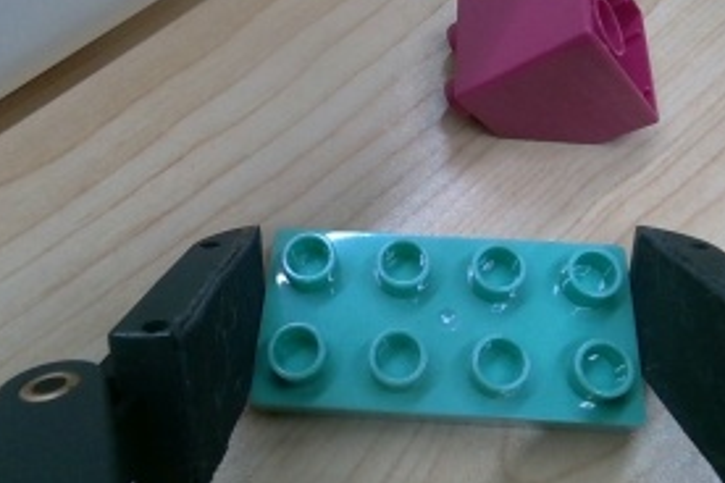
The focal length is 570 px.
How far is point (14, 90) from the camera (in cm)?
13.1
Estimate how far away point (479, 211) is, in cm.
11.6
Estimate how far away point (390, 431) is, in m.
0.098
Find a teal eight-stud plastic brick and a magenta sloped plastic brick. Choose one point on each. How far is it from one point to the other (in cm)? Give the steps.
Teal eight-stud plastic brick: pixel (463, 329), depth ~ 8.7 cm
Magenta sloped plastic brick: pixel (545, 35), depth ~ 10.2 cm
Offset in the image plane ~ 5.3 cm
Depth offset = 10.2 - 8.7 = 1.5 cm
Straight-line distance = sqrt(offset in the image plane**2 + depth offset**2) = sqrt(5.3**2 + 1.5**2) = 5.5 cm
